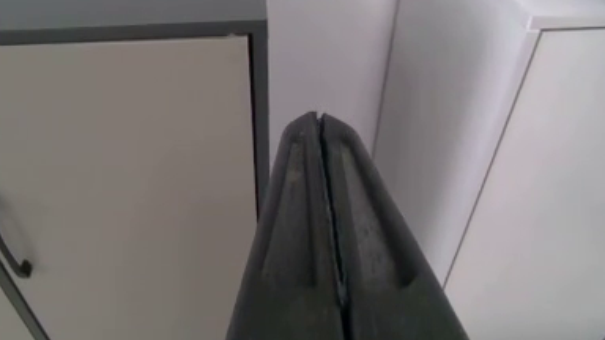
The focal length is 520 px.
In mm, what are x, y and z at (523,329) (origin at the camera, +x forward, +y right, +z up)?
(632, 264, -192)

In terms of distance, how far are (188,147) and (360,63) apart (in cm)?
34.1

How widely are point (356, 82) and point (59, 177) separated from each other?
1.336 ft

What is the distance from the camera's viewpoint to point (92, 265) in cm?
46.8

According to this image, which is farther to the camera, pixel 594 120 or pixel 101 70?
pixel 594 120

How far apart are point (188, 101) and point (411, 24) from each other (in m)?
0.302

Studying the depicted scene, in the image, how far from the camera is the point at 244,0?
335mm

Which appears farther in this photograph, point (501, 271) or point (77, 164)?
point (501, 271)

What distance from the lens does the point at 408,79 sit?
1.890 ft

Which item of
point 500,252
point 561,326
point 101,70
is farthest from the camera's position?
point 561,326

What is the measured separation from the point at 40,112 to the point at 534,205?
16.21 inches

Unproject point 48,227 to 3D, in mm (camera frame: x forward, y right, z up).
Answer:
(426, -217, -49)

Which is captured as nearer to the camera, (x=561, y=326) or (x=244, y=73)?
(x=244, y=73)

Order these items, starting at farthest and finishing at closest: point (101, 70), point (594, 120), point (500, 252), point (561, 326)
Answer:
1. point (561, 326)
2. point (500, 252)
3. point (594, 120)
4. point (101, 70)

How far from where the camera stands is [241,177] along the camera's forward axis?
40.7cm

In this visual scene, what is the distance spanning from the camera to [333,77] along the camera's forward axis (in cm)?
66.7

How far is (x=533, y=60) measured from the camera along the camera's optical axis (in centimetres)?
35.2

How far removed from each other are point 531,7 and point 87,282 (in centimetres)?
44.1

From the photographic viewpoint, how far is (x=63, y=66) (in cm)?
32.2

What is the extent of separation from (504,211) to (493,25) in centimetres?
17.4

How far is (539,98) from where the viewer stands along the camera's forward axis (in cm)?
37.7

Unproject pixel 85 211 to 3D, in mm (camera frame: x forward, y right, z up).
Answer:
(417, -180, -35)

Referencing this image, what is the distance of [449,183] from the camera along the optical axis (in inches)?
18.67
